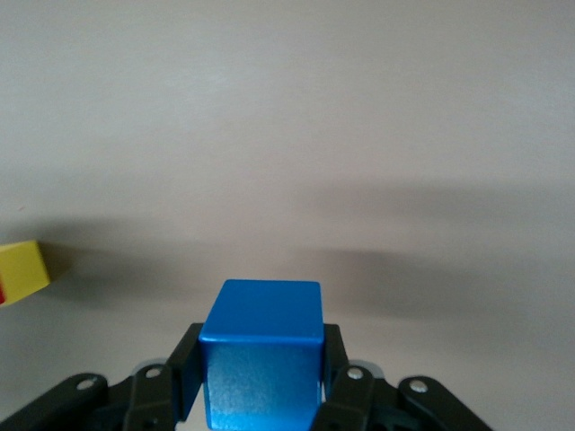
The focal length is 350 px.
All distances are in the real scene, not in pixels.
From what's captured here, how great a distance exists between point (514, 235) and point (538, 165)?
61 mm

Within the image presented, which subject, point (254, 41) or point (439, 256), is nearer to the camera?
point (254, 41)

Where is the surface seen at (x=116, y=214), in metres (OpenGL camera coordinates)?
(-0.169, 0.003, -0.337)

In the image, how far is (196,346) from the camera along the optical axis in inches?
5.39

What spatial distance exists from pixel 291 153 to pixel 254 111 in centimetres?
4.7

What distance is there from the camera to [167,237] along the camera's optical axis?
33.6 centimetres

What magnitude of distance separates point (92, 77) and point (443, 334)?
1.309 feet

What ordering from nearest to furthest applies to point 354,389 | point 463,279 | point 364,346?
point 354,389, point 463,279, point 364,346

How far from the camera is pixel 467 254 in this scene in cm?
30.6

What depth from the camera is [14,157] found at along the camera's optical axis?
0.336 metres

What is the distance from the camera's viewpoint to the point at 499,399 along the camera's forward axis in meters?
0.335

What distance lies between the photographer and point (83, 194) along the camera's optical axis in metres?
0.336

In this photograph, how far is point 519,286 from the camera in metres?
0.307

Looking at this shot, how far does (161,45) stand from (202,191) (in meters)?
0.130

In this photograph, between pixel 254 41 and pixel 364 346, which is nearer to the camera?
pixel 254 41

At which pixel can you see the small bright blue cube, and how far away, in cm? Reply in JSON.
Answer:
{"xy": [261, 353], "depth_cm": 13.1}

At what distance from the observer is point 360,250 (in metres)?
0.316

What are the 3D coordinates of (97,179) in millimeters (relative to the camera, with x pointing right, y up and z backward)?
(-184, 36, -331)
